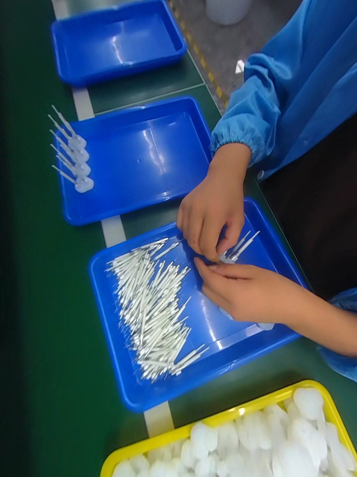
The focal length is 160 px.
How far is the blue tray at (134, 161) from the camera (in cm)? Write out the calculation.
Edges: (59, 178), (210, 135)
Physical size ≈ 34.0 cm
Apparent size = √((210 − 59)² + (178 − 135)²) = 157 px
Depth = focal length × physical size / apparent size = 160 × 34.0 / 157 = 34.6 cm
